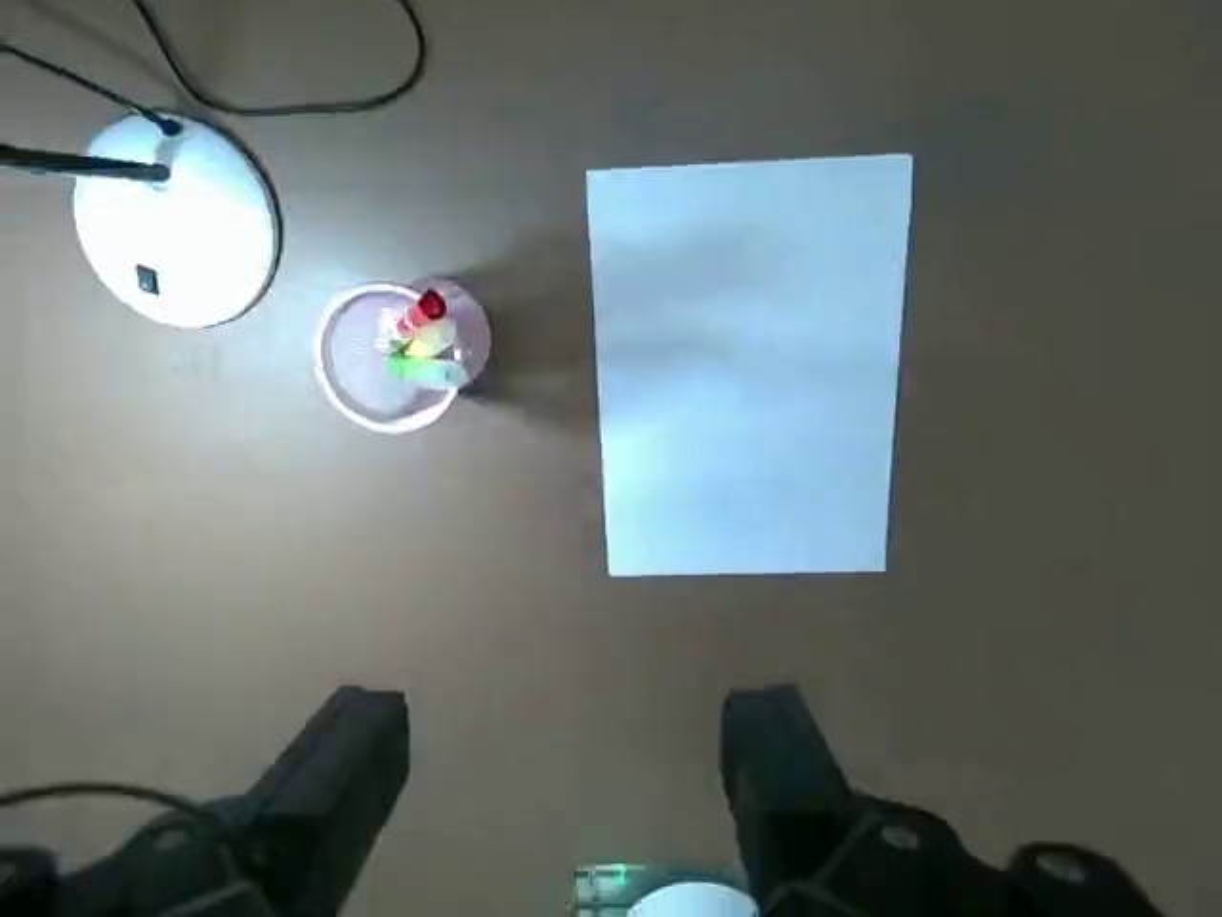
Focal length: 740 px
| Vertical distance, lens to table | 52.6 cm. |
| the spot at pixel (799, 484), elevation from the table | 0.0 cm. |
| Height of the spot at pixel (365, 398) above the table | 6.9 cm. |
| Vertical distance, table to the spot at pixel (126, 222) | 2.8 cm. |
